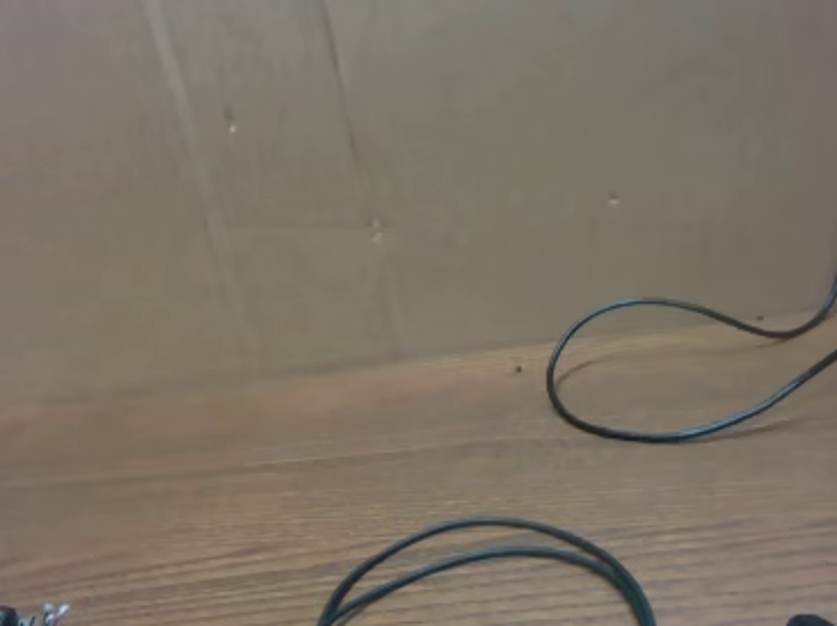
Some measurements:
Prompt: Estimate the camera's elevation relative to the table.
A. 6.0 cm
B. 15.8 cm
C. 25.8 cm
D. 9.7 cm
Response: C. 25.8 cm

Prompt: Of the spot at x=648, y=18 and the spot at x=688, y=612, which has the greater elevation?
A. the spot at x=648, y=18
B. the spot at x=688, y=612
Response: A. the spot at x=648, y=18

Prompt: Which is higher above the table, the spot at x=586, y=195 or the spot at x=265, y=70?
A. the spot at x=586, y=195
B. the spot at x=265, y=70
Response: B. the spot at x=265, y=70

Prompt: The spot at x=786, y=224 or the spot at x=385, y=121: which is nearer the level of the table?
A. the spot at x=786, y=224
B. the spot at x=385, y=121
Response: A. the spot at x=786, y=224

